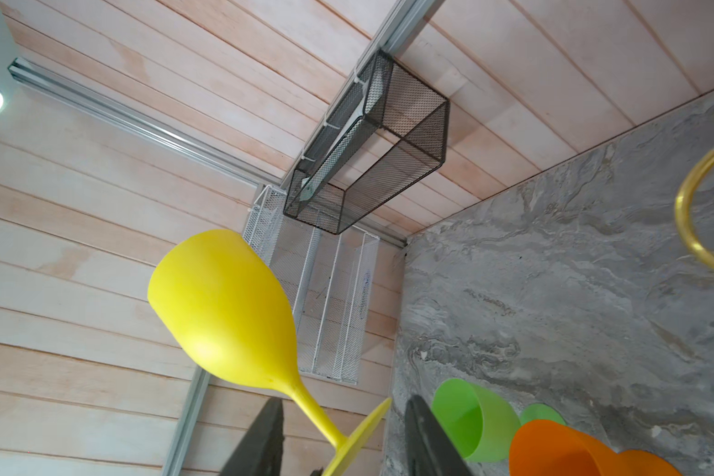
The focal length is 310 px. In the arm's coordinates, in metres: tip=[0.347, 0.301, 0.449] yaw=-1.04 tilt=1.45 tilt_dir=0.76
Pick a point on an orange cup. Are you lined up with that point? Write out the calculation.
Orange cup: pixel (569, 474)
Spot straight below the gripper: (339, 413)
Error right in the image: about -0.123 m (as if seen from straight overhead; perspective puts the point's pixel right of the landing spot)
Error up in the image: about 0.042 m (as if seen from straight overhead; perspective puts the point's pixel below the landing spot)
Image right, in the arm's axes = (cos(yaw), sin(yaw)) = (cos(-1.04), sin(-1.04)) = (0.506, -0.862)
Image up, in the arm's axes = (-sin(yaw), cos(yaw)) = (0.862, 0.506)
Move = error right * image right + error up * image up = -0.123 * (0.506, -0.862) + 0.042 * (0.862, 0.506) = (-0.026, 0.127) m
Goal = tip + move = (0.347, 0.301) + (-0.026, 0.127) = (0.321, 0.428) m
Distance to move = sqrt((-0.026)^2 + 0.127^2) = 0.130 m
Lined up (within 0.02 m)? 0.130 >= 0.02, so no
